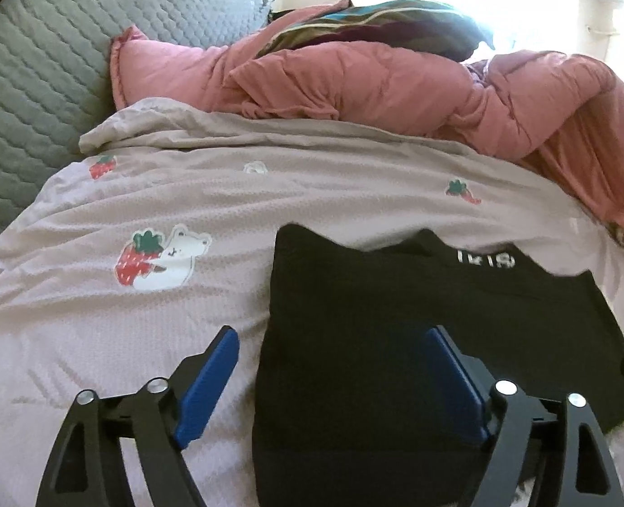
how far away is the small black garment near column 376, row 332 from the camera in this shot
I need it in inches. 7.1in
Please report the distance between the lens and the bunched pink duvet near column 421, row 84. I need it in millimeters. 398mm
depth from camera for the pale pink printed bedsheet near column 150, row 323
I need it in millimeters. 187mm
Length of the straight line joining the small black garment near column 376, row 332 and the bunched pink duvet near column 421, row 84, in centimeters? 43.9cm
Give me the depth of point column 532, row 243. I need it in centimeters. 30.4cm
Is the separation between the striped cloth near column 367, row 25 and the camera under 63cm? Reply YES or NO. YES
